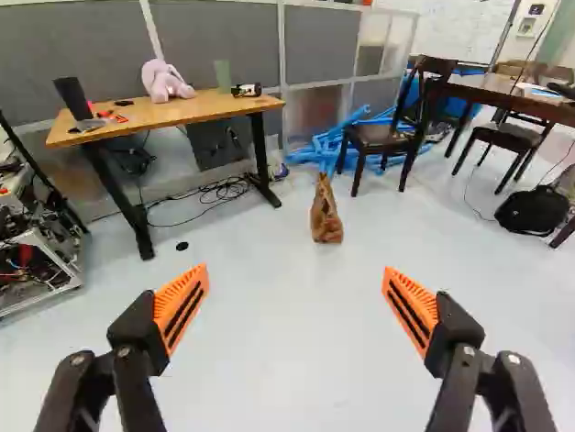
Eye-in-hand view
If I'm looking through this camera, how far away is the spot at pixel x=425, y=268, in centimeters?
118.5 cm or so.
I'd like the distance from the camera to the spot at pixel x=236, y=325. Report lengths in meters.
Estimated at 0.987 m.
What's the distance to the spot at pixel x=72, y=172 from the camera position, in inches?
Roughly 56.8 in from the viewpoint.
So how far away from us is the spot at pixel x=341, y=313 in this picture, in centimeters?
It's about 100.9 cm away.
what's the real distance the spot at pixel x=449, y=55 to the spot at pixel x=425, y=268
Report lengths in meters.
It's about 4.368 m.
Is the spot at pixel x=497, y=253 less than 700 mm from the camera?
No.
